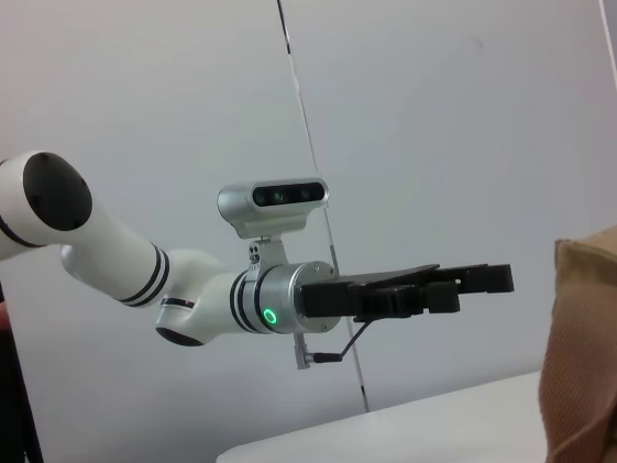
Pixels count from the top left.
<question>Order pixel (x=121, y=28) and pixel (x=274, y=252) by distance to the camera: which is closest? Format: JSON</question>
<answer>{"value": "pixel (x=274, y=252)"}</answer>
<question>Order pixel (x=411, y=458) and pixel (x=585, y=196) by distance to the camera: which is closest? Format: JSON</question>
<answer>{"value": "pixel (x=411, y=458)"}</answer>
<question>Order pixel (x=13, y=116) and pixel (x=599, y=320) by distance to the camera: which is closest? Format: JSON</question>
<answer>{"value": "pixel (x=599, y=320)"}</answer>
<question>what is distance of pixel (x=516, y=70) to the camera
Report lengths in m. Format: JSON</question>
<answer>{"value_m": 0.832}</answer>
